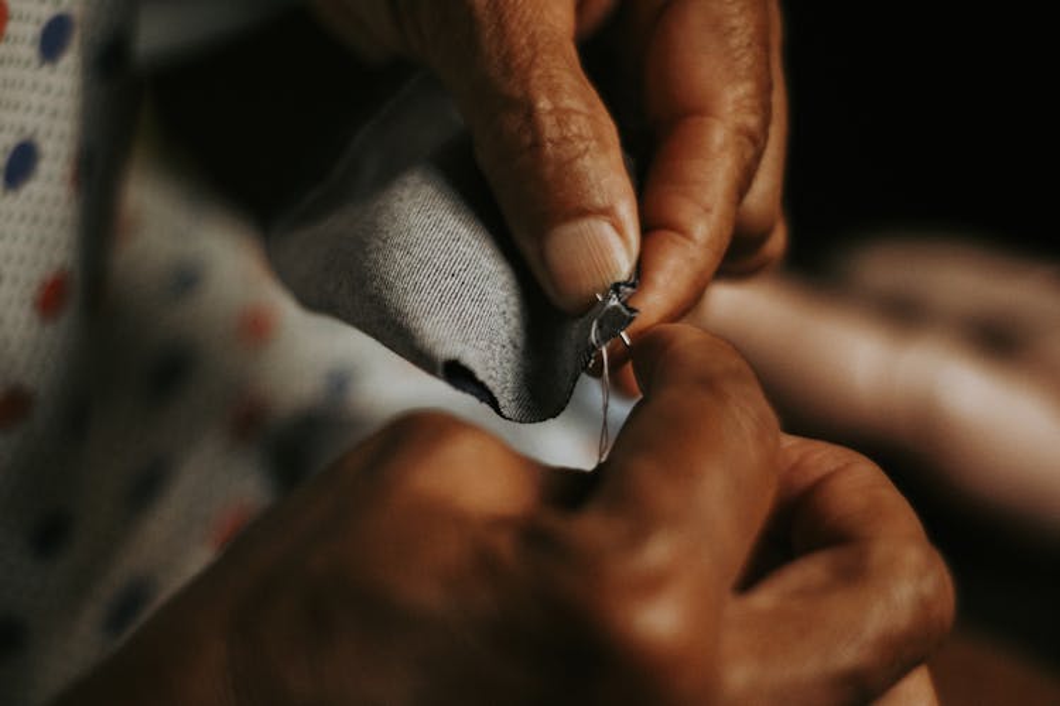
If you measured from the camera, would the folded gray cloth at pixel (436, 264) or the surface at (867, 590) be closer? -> the surface at (867, 590)
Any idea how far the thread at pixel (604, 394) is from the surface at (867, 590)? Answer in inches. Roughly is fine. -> approximately 3in
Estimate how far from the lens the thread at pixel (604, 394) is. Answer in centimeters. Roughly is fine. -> approximately 25cm
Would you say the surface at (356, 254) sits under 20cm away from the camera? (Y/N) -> N
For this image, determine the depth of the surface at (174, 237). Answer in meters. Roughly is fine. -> approximately 0.31m
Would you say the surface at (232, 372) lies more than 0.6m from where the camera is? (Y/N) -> N
